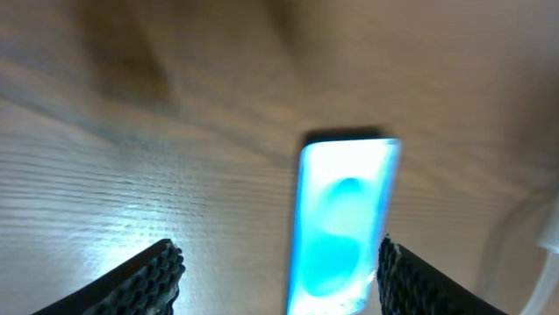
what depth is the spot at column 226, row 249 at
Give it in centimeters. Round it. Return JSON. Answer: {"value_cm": 18}
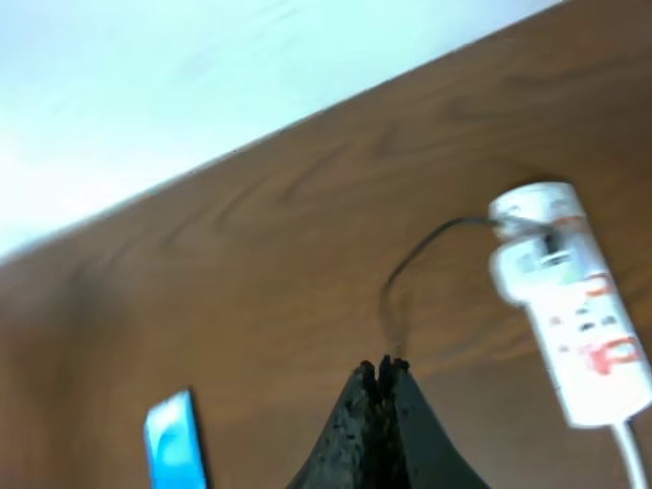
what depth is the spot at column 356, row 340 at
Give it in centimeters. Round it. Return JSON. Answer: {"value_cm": 46}
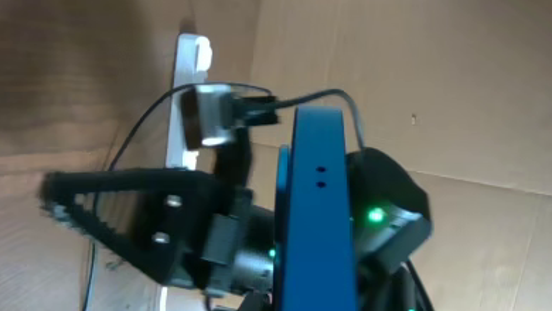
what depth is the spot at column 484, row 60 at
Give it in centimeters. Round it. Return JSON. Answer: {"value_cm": 89}
